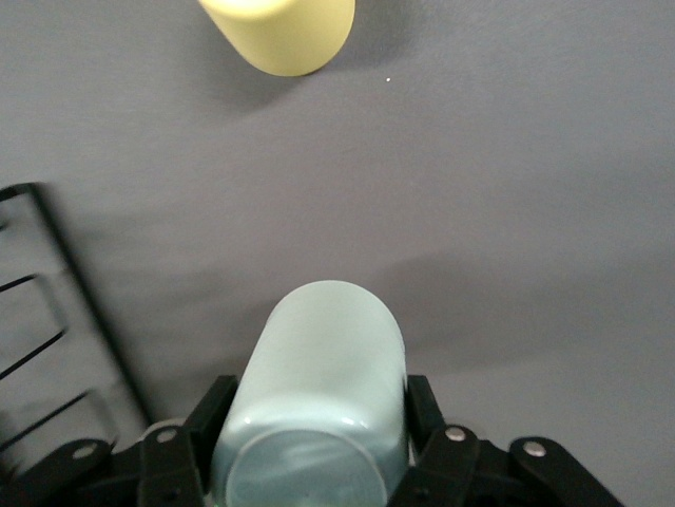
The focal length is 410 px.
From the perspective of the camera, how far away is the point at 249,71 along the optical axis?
0.765ft

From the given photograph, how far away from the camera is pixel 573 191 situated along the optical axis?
24.5cm

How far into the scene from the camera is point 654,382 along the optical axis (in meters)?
0.275

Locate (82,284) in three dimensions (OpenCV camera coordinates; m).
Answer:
(-0.170, 0.019, 0.268)

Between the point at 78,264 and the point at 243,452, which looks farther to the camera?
the point at 78,264

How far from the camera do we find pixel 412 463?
0.592 feet

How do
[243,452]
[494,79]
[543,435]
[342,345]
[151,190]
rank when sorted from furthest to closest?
[543,435], [151,190], [494,79], [342,345], [243,452]

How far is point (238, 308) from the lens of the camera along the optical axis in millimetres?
270

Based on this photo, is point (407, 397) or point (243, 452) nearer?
point (243, 452)

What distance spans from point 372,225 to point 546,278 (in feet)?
0.382

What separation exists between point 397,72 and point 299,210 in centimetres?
9.8

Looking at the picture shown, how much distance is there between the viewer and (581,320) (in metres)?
0.265

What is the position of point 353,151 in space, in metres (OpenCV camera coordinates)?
(0.008, -0.061, 0.243)

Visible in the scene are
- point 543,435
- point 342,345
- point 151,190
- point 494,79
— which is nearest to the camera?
point 342,345

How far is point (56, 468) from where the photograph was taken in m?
0.101

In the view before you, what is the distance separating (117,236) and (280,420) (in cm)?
20.2

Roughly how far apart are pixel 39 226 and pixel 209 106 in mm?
136

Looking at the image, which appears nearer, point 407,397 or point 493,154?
point 407,397

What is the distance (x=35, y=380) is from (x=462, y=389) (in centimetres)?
30.1

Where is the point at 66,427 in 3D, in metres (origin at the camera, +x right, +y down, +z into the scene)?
(-0.200, 0.126, 0.296)

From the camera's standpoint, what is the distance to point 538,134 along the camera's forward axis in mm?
237

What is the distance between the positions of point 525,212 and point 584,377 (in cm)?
12.4

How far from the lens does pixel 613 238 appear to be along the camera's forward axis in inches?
9.90
